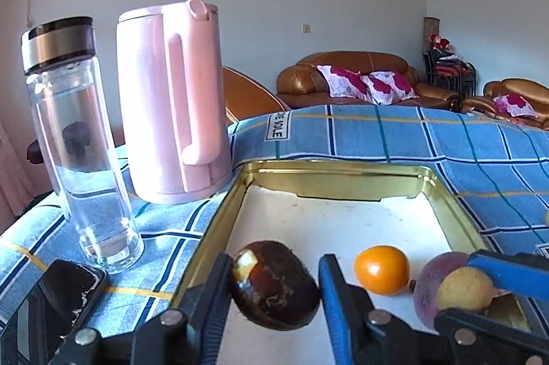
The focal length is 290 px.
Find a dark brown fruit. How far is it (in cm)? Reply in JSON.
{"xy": [277, 287], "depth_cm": 9.9}
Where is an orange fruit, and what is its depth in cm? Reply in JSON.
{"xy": [382, 269], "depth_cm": 17.9}
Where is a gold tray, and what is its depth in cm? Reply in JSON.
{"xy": [208, 231], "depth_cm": 19.4}
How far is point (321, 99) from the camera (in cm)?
226.9
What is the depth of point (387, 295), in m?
0.18
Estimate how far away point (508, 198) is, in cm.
29.7
